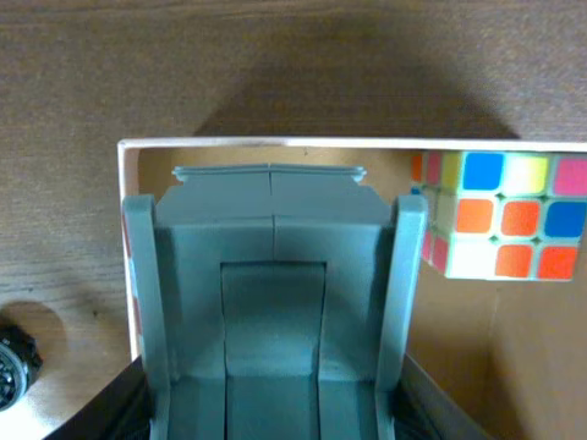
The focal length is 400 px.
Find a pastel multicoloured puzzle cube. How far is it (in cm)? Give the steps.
Position in the image: (508, 197)
Endpoints: (503, 279), (505, 153)
Span in pixels = √((505 - 503)² + (279 - 153)²) = 126 px
Real span ≈ 5.6 cm
Depth = focal length · real span / span in pixels = 400 · 5.6 / 126 = 17.8 cm
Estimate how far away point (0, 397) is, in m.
0.240
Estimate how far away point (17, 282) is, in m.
0.250
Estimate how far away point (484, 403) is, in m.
0.244
